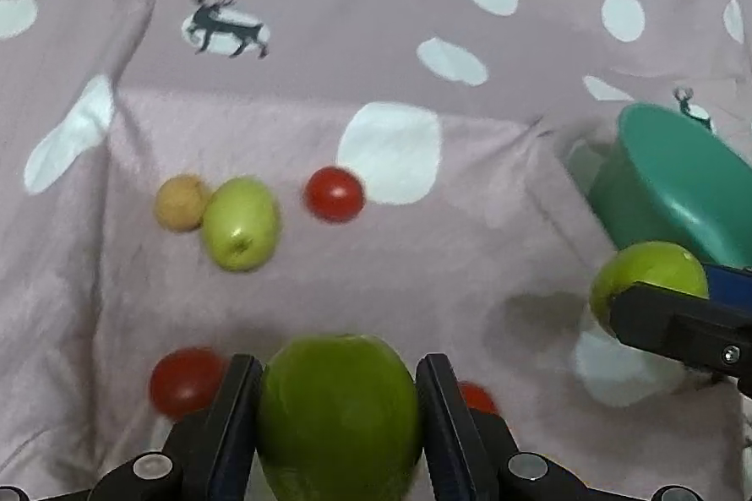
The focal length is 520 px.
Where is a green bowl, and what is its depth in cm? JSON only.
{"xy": [672, 180], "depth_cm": 36.5}
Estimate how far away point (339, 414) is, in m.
0.094
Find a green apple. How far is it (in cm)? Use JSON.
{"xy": [240, 230], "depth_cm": 21.9}
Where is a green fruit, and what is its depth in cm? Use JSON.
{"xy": [338, 421], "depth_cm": 9.4}
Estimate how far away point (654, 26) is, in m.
0.580
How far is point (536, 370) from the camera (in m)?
0.237
